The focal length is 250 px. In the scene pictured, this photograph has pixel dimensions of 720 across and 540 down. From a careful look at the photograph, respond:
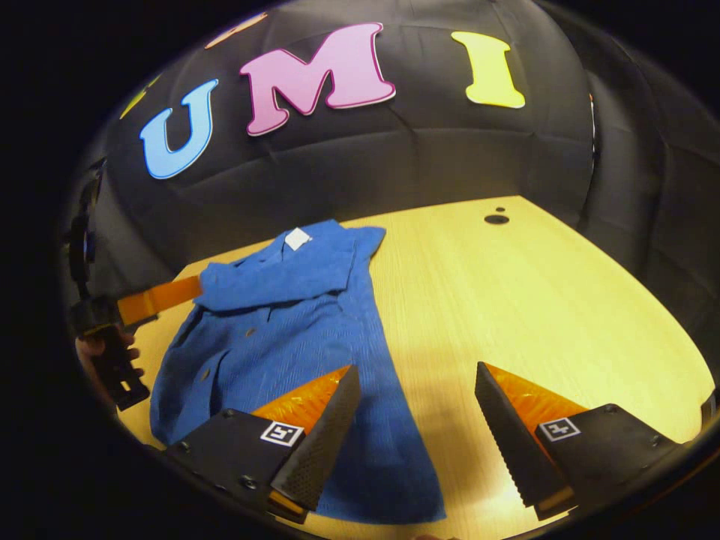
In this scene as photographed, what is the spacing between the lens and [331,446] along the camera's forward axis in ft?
0.256

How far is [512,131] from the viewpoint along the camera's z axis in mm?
410

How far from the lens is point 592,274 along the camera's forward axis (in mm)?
220

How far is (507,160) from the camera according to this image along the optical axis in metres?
0.472

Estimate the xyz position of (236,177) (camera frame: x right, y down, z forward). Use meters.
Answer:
(-0.337, -0.270, 0.531)

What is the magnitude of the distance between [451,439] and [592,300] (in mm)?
249

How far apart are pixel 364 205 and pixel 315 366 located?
0.478m

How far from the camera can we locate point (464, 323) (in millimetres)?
238

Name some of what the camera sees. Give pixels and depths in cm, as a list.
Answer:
- table (565, 300): 20.9 cm

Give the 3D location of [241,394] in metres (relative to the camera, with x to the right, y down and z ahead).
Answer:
(-0.142, 0.152, 0.211)

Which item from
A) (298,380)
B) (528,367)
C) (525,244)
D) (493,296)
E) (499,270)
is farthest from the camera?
(525,244)

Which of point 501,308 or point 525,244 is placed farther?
point 525,244

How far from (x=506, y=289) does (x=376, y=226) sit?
35.5cm

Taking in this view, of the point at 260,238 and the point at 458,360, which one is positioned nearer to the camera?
the point at 458,360

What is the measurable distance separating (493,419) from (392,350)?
15.4 centimetres

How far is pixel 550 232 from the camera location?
0.343m

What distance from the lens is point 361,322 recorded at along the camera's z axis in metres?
0.272

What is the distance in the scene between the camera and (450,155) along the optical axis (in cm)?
48.7
